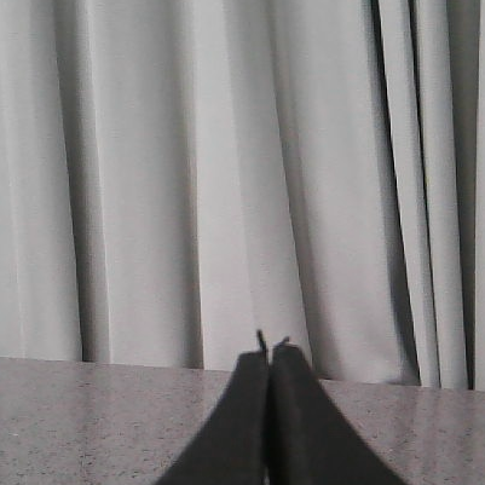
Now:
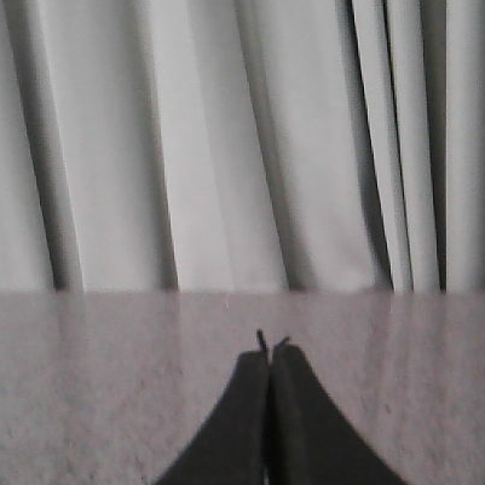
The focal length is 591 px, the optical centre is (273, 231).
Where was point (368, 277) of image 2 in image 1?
[395, 370]
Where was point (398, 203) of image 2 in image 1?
[427, 296]
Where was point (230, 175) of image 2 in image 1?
[262, 258]
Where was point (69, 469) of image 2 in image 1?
out of view
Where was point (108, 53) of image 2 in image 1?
[155, 138]
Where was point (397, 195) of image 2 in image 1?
[426, 288]
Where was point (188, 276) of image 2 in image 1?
[213, 359]
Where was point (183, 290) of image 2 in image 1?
[207, 369]
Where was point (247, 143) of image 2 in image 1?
[280, 228]
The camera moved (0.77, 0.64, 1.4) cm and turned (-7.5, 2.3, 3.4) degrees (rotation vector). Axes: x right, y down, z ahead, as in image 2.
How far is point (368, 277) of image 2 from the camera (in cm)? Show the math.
Match in image 1: (395, 370)
Lens distortion: small
Without the rotation = (395, 370) rotated by (7.5, -2.3, -3.4) degrees = (374, 283)
Parallax in x = 374 - 368 = 6 px, too small to triangulate
Estimated depth ≈ 67.2 cm
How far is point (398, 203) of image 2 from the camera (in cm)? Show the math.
Match in image 1: (427, 296)
Lens distortion: small
Without the rotation = (427, 296) rotated by (7.5, -2.3, -3.4) degrees = (402, 210)
Parallax in y = 210 - 203 = 7 px, too small to triangulate
Estimated depth ≈ 62.3 cm
